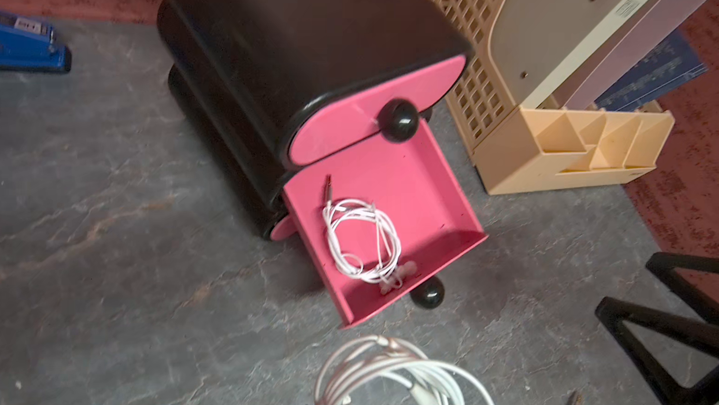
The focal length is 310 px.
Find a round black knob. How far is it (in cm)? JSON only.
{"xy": [399, 115], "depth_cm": 22.6}
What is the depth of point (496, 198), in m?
0.459
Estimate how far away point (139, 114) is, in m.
0.354
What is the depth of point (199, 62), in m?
0.258
